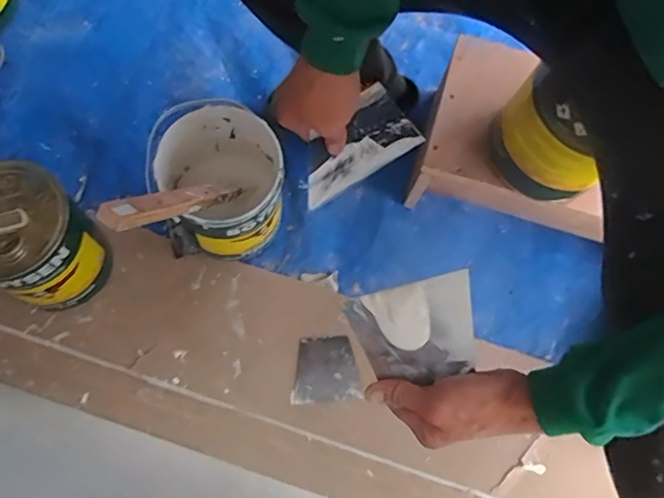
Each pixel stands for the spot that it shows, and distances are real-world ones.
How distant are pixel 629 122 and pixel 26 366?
858mm

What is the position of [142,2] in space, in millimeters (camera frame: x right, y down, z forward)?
(-352, -458, 994)

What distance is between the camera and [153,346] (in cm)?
83.9

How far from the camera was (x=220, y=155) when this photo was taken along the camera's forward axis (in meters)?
0.86

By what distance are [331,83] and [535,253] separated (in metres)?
0.60

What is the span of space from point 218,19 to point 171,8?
3.63 inches

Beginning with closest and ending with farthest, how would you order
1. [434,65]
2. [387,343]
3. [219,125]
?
[387,343] → [219,125] → [434,65]

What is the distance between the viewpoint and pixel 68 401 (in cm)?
82.3

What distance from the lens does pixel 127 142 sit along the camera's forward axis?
3.021 feet

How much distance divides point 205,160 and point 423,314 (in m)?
0.52

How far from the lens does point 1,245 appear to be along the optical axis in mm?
661

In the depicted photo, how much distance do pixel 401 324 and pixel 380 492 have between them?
45.2 cm

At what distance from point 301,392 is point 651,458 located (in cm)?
47.6

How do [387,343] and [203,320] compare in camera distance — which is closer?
[387,343]

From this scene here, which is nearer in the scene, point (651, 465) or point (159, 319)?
point (651, 465)

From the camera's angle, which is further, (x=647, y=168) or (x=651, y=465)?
(x=651, y=465)

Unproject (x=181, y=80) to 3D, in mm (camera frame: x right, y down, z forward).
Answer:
(-269, -301, 960)

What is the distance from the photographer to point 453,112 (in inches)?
31.32

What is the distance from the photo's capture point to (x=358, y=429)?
0.83m

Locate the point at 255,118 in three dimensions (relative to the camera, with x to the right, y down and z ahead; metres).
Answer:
(-0.109, -0.185, 0.771)

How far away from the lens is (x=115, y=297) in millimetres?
856

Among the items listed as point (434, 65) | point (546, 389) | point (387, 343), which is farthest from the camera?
point (434, 65)

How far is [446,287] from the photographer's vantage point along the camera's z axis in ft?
1.55
